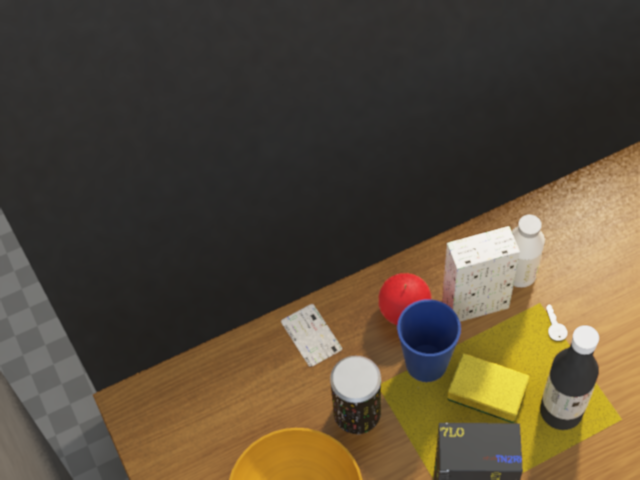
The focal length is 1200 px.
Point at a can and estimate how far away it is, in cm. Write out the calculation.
Pixel: (356, 394)
Edge pixels: (332, 395), (380, 395)
Span in the image = 380 - 332 = 48 px
Real span ≈ 6.3 cm
Distance from the camera = focal length · real span / span in the image = 1200 · 6.3 / 48 = 157.5 cm
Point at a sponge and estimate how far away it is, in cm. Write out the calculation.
Pixel: (488, 388)
Edge pixels: (454, 376), (521, 399)
Span in the image = √((521 - 454)² + (399 - 376)²) = 71 px
Real span ≈ 9.6 cm
Distance from the camera = focal length · real span / span in the image = 1200 · 9.6 / 71 = 162.3 cm
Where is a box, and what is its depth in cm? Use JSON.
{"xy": [480, 273], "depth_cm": 162.1}
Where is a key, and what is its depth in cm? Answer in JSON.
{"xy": [556, 327], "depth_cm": 171.8}
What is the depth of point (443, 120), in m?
2.11
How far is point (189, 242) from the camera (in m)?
2.04
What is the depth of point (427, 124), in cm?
209.7
